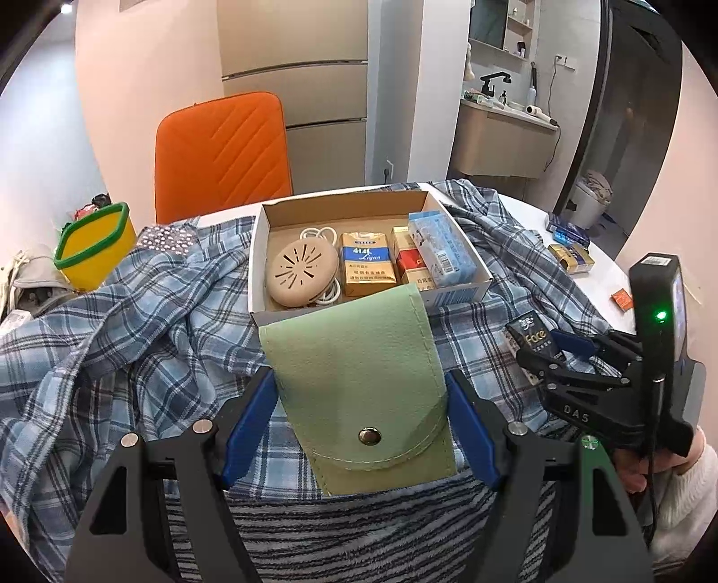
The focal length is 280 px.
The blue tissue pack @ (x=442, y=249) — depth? Roughly 25.5 centimetres from the viewpoint.
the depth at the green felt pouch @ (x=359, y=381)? It's 10.3 centimetres away.
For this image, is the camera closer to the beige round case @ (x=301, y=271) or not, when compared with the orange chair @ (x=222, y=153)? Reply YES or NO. YES
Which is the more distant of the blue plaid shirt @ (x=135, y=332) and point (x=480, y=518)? The blue plaid shirt @ (x=135, y=332) is the farther one.
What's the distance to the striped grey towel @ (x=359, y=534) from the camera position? Roughly 12.0 centimetres.
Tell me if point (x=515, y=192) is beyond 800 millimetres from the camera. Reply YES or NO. YES
